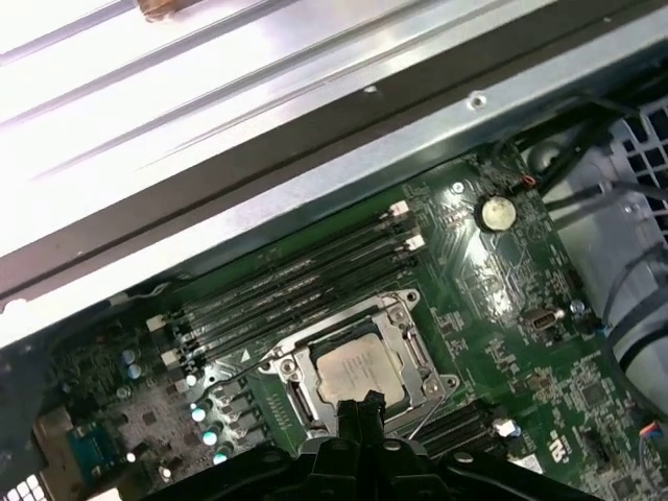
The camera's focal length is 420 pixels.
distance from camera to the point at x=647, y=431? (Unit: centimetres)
About 22.8 cm.

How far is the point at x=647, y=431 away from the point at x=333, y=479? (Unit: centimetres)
About 22.3 cm.

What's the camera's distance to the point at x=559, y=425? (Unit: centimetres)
About 24.5 cm.

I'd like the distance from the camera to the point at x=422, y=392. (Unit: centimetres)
About 23.8 cm.

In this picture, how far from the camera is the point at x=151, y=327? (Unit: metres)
About 0.224 m.

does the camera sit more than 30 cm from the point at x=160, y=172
No.

